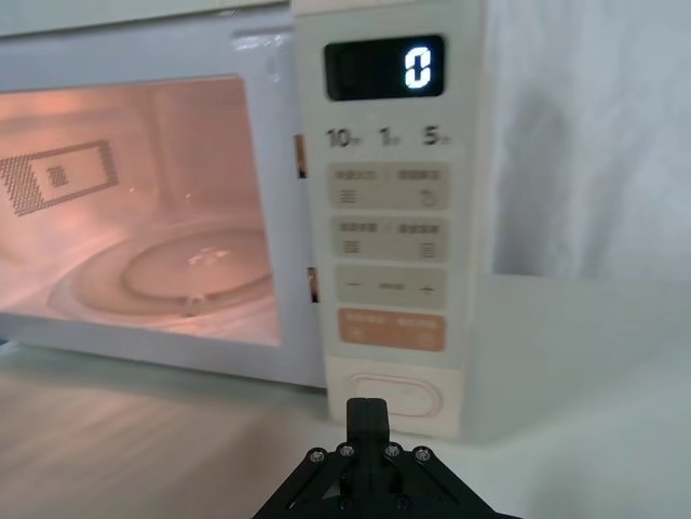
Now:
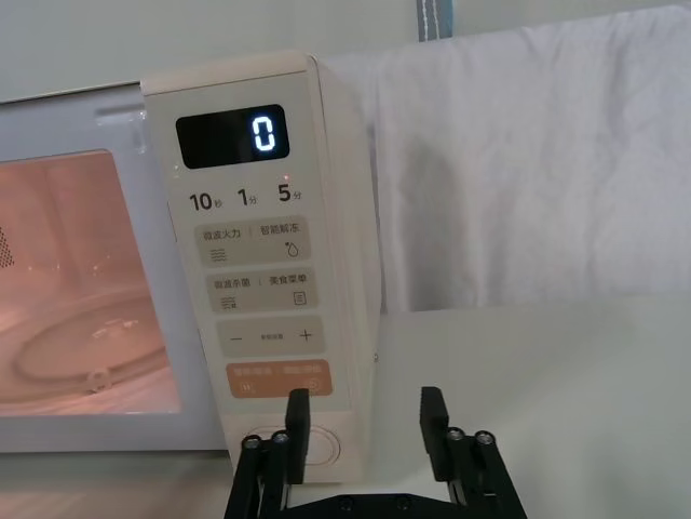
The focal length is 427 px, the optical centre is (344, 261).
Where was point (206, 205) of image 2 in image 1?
[343, 142]
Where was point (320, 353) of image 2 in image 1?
[438, 309]
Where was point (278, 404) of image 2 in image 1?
[386, 354]
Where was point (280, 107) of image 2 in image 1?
[440, 39]
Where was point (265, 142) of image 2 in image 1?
[416, 77]
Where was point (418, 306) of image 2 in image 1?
[503, 268]
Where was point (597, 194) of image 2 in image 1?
out of view
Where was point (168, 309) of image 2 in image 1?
[288, 246]
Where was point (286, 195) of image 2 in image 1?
[432, 138]
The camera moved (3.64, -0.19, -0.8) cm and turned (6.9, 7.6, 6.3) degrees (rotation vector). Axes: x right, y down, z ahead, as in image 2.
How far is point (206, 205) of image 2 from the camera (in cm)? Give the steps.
Same point in image 1: (343, 142)
Lens distortion: small
Corrected for the turn = (343, 142) rotated by (-6.9, -7.6, -6.3) degrees = (277, 199)
Parallax in x = 277 − 206 = 71 px
Pixels from centre = 277 − 344 = -67 px
Depth = (focal length × move right − pixels from centre × move ahead) / parallax = (427 × 3.64 − (-67) × (-0.8)) / 71 = (1554.28 − 53.6) / 71 = 1500.68 / 71 = 21.1 cm
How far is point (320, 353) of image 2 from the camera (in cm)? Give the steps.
Same point in image 1: (438, 309)
Lens distortion: small
Corrected for the turn = (438, 309) rotated by (-6.9, -7.6, -6.3) degrees = (389, 353)
Parallax in x = 389 − 320 = 69 px
Pixels from centre = 389 − 344 = 45 px
Depth = (focal length × move right − pixels from centre × move ahead) / parallax = (427 × 3.64 − 45 × (-0.8)) / 69 = (1554.28 − (-36)) / 69 = 1590.28 / 69 = 23.0 cm
